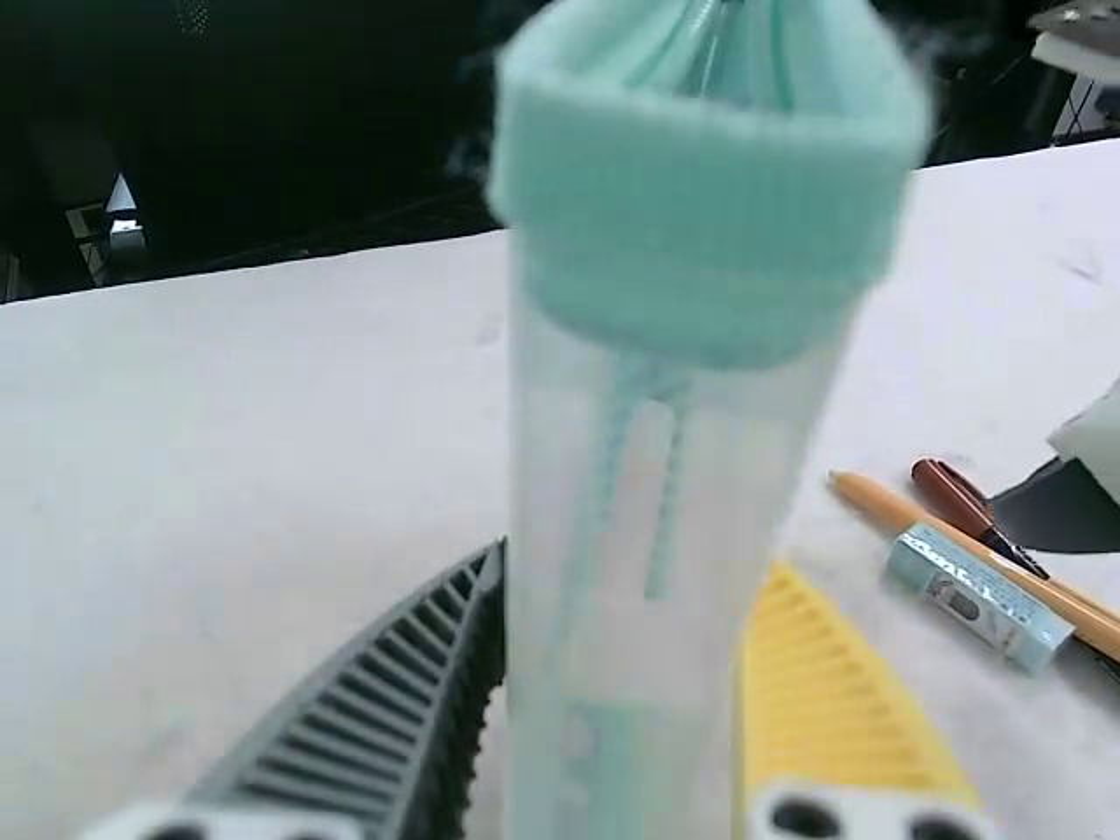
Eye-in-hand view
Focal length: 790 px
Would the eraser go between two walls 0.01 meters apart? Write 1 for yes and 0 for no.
0
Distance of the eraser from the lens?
0.292 meters
